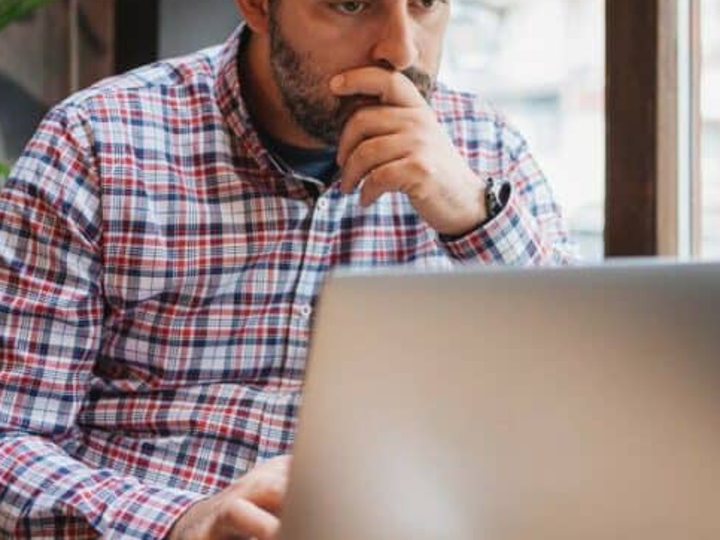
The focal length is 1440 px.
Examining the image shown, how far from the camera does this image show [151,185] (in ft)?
5.63

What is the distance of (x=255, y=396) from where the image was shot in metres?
1.71

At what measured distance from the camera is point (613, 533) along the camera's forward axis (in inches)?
36.9

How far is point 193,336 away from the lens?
67.6 inches

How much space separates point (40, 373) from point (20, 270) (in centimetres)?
12

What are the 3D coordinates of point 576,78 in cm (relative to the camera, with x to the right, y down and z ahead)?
(41, -37, 274)

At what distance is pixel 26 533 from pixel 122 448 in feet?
0.84

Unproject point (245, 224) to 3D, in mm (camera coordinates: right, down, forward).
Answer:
(-137, -55, 1749)

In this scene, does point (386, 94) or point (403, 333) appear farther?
point (386, 94)

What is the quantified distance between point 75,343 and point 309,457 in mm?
877

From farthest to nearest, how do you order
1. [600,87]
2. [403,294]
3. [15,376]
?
[600,87]
[15,376]
[403,294]

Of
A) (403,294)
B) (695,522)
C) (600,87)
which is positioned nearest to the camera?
(403,294)

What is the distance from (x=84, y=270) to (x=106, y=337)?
96 mm

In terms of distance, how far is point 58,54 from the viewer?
3559 mm

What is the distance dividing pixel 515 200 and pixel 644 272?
32.3 inches

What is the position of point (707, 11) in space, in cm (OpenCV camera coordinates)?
(57, -43, 234)

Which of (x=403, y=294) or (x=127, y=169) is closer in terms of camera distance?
(x=403, y=294)

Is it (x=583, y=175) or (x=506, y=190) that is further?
(x=583, y=175)

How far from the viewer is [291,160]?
1.81 m

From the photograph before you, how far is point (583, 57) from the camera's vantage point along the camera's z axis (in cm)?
271

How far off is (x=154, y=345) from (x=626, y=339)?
94 centimetres

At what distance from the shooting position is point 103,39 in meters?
3.64

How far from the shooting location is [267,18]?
5.79ft
